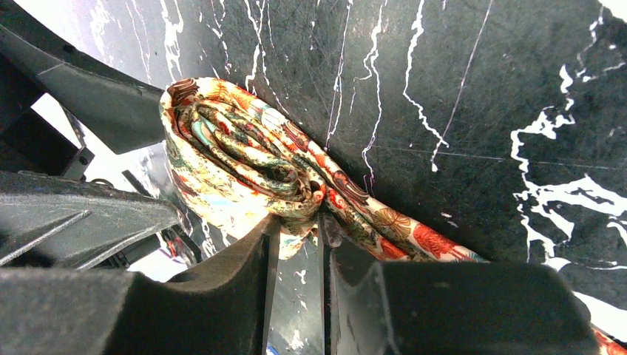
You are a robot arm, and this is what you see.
the loose coil at [236, 162] z distance from camera: 13.6 centimetres
pixel [306, 98] z distance from camera: 12.9 centimetres
pixel [610, 99] z distance from camera: 6.6 centimetres
pixel [548, 121] z distance from camera: 7.5 centimetres
pixel [129, 316] z distance from camera: 3.6 centimetres
pixel [392, 234] z distance from camera: 11.8 centimetres
pixel [528, 158] distance from viewpoint: 8.2 centimetres
pixel [497, 41] z-depth: 7.4 centimetres
